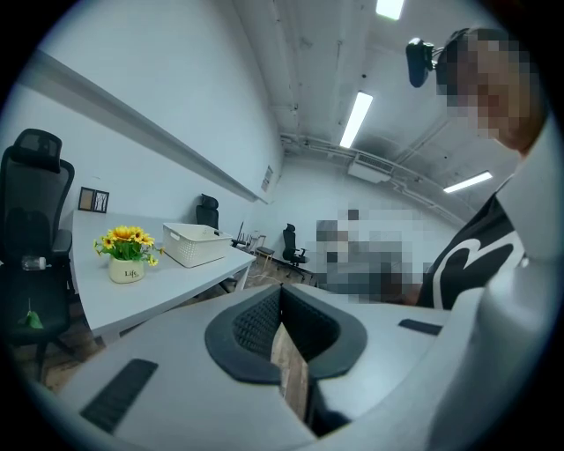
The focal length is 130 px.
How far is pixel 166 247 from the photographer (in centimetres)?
54.1

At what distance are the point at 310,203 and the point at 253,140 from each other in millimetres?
2171

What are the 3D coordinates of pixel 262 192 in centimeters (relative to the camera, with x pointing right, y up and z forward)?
(-41.8, 66.8, 299.6)

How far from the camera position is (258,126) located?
6.202 ft

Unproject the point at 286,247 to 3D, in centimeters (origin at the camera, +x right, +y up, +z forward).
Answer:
(15.3, -62.7, 308.4)

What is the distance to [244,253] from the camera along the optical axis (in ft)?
3.41

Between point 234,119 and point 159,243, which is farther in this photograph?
point 234,119

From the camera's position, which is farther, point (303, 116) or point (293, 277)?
point (293, 277)

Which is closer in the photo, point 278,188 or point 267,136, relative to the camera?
point 267,136

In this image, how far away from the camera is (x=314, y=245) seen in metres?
3.37

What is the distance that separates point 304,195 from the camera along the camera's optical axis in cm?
355.1

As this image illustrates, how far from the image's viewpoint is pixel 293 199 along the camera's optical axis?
3.61m

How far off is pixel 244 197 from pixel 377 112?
9.767ft

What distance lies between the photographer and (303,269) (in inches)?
130.37

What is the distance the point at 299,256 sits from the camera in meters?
3.01

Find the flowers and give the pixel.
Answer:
[128, 251]

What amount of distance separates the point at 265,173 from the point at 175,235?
8.516 feet

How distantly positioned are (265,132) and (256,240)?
250.0cm
